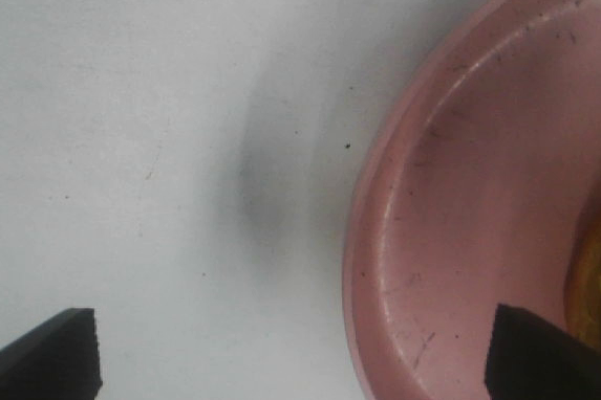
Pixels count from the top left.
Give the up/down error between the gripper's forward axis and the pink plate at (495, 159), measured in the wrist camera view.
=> Up 22 mm.
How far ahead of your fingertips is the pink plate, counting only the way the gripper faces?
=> 79 mm.
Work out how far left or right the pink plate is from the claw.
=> Right 74 mm.
